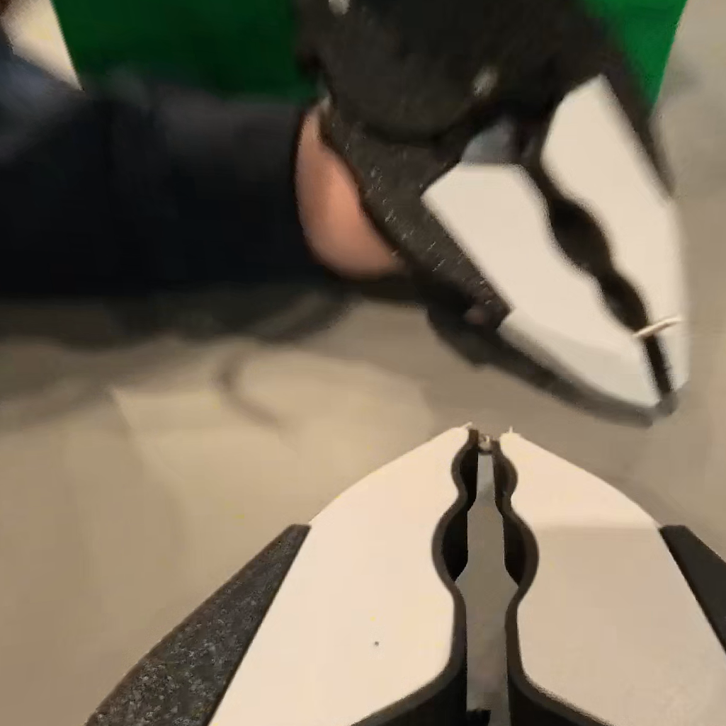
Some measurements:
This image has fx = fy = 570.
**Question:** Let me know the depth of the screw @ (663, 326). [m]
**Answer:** It's 0.162 m away.

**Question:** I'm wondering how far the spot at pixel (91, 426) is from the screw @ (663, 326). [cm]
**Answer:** Close to 20.7 cm.

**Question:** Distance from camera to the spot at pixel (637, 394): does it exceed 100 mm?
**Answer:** Yes.

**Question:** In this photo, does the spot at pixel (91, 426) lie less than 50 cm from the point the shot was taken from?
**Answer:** Yes.

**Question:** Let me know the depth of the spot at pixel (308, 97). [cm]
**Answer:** About 33.1 cm.

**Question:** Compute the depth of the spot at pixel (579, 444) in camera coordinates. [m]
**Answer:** Roughly 0.190 m.

